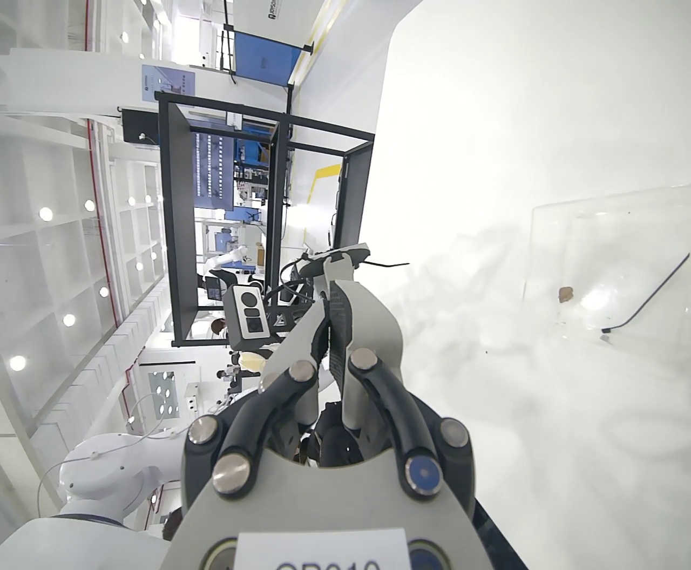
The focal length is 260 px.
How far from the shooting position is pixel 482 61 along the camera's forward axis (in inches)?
11.08

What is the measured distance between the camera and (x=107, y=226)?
3.944 metres

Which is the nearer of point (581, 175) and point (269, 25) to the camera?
point (581, 175)

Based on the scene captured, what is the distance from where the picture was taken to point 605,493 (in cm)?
17.0

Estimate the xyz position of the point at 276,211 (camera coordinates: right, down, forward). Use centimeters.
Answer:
(-23.6, -25.3, 95.4)

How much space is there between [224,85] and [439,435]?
447.2 centimetres

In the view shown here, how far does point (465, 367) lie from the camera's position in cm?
30.7

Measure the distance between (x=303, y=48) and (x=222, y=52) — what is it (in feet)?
5.222

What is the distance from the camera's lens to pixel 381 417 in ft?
0.235

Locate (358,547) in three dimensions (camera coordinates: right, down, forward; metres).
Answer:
(0.003, 0.049, 0.045)

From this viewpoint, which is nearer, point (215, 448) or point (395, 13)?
point (215, 448)

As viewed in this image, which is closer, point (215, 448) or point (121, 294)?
point (215, 448)

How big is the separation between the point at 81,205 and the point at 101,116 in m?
1.390

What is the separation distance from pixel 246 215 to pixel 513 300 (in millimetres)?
4340

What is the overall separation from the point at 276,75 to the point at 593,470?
14.292 feet

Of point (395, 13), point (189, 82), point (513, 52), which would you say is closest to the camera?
point (513, 52)

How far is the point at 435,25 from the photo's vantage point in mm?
358

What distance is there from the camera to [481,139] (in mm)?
287

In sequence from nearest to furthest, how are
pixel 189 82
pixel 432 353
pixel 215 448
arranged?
pixel 215 448, pixel 432 353, pixel 189 82

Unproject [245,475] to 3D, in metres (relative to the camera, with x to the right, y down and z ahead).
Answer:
(-0.020, 0.042, 0.054)

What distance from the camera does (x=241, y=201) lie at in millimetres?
4128

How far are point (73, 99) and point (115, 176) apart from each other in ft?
5.019

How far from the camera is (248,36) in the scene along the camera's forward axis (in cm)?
268.0
